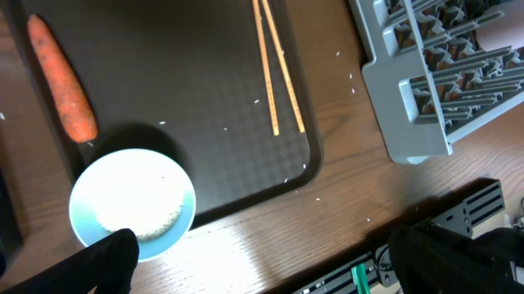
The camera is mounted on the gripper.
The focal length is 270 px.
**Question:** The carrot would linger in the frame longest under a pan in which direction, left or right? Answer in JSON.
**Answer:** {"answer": "left"}

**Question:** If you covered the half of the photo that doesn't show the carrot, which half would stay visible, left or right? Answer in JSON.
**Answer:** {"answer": "left"}

